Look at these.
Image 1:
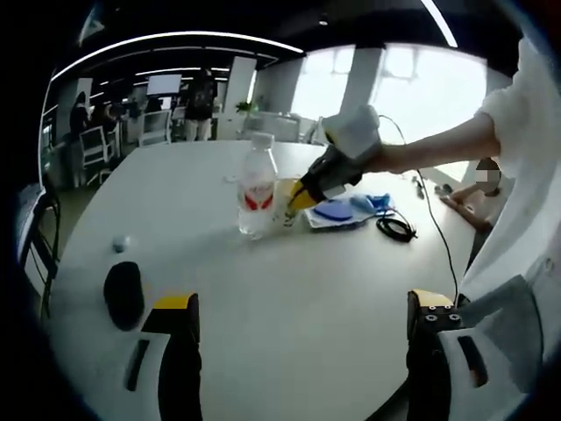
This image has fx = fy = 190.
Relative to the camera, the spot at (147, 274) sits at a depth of 195 millimetres.
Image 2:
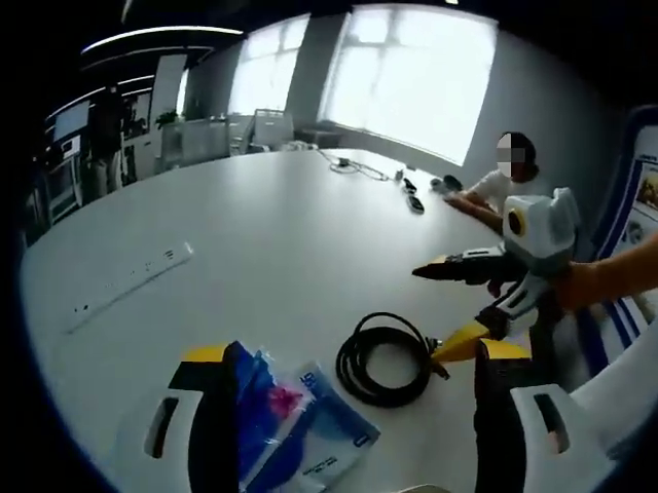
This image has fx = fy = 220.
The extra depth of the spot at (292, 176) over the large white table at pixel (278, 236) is 309 millimetres.
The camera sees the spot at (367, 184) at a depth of 794 millimetres.
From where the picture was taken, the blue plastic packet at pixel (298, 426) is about 137 millimetres away.
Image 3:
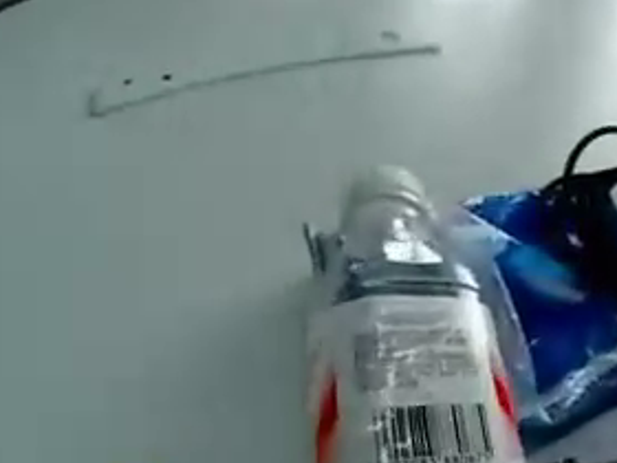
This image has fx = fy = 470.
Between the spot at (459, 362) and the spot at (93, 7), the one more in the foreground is the spot at (459, 362).
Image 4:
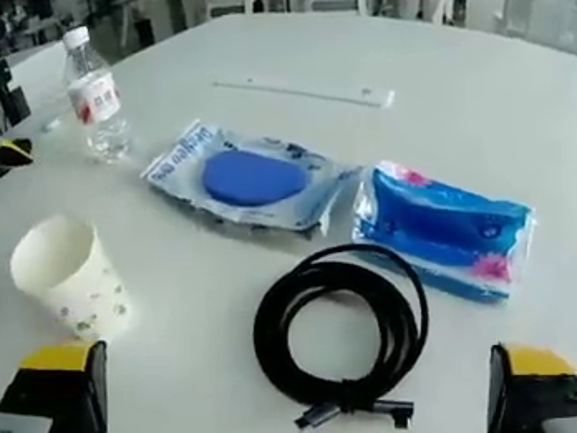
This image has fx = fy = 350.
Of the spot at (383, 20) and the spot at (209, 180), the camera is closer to the spot at (209, 180).
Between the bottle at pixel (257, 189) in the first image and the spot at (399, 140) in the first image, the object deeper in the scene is the spot at (399, 140) in the first image.
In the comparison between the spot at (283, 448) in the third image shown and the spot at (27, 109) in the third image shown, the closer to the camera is the spot at (283, 448) in the third image shown.
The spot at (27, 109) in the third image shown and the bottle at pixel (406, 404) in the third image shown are 396 millimetres apart.
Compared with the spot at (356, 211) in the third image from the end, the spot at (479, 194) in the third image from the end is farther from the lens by 335 millimetres.
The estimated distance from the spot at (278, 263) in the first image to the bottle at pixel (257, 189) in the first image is 119 millimetres.
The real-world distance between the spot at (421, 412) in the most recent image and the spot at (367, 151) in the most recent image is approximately 268 millimetres.
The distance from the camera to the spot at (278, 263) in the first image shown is 285 millimetres.
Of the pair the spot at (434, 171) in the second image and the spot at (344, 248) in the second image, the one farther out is the spot at (434, 171) in the second image.
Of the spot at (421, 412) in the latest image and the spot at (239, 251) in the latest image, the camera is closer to the spot at (421, 412) in the latest image.
